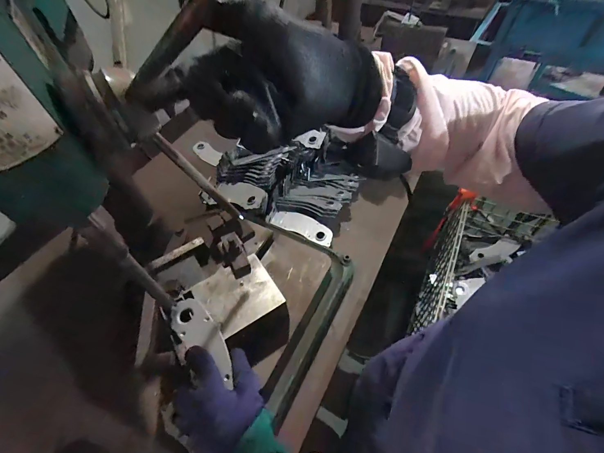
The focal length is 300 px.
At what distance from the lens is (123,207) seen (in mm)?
585

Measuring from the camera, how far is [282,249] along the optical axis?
654 millimetres

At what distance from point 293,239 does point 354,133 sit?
0.437m

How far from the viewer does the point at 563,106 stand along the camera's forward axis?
0.862 feet

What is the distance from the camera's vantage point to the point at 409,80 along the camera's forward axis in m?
0.250

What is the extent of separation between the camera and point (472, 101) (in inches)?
11.30

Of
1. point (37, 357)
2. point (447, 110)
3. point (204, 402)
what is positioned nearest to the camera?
point (447, 110)

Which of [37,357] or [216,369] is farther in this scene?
[37,357]

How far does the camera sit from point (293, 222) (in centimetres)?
75.6

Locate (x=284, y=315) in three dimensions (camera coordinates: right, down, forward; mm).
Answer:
(-31, 157, 522)

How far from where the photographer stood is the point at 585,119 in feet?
0.802

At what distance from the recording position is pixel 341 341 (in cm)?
60.5

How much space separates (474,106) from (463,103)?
15mm

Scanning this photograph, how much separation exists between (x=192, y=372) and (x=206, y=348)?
0.035 metres

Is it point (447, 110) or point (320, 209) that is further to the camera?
point (320, 209)

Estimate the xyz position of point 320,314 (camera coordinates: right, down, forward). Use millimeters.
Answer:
(38, 179, 603)

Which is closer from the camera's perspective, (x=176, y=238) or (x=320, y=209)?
(x=176, y=238)

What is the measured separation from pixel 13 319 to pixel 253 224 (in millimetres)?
504

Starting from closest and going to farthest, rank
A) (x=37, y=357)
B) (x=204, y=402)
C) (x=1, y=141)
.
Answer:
(x=1, y=141)
(x=204, y=402)
(x=37, y=357)

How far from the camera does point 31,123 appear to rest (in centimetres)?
20.7

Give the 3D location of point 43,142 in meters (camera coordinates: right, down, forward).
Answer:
(-0.189, -0.061, 0.216)

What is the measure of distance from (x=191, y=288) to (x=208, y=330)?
89 mm

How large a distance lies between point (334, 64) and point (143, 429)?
67.1 centimetres
